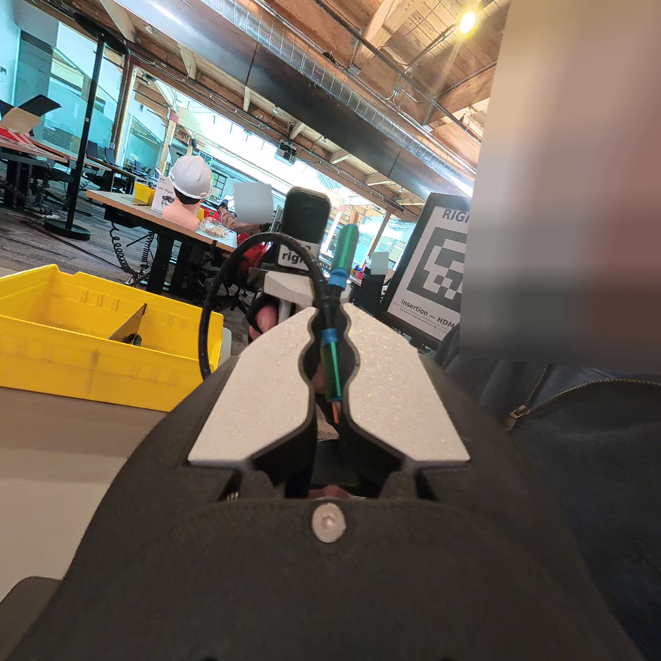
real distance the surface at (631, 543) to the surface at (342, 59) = 4.734 metres.
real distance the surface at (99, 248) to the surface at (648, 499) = 4.107 metres.
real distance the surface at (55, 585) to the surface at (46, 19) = 8.402 metres.
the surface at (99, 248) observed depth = 3.056 metres.
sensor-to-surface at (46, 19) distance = 4.678 metres.
